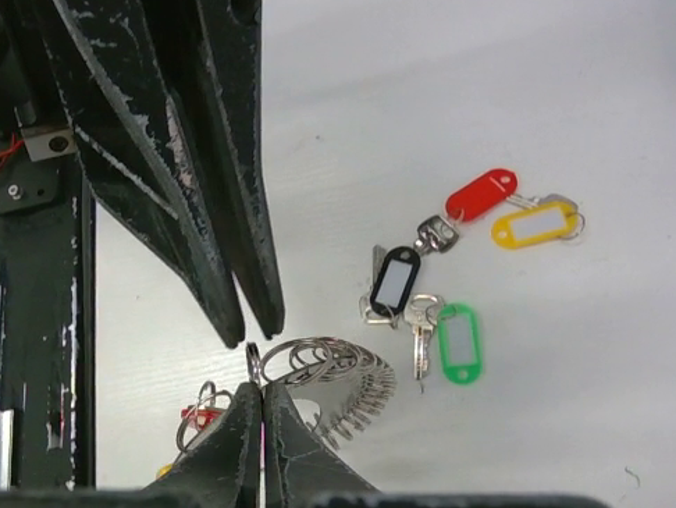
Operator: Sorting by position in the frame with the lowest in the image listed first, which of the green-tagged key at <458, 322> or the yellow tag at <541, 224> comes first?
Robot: The green-tagged key
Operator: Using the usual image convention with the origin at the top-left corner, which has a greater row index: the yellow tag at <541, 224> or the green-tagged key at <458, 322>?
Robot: The green-tagged key
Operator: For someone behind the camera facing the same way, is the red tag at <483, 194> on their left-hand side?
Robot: No
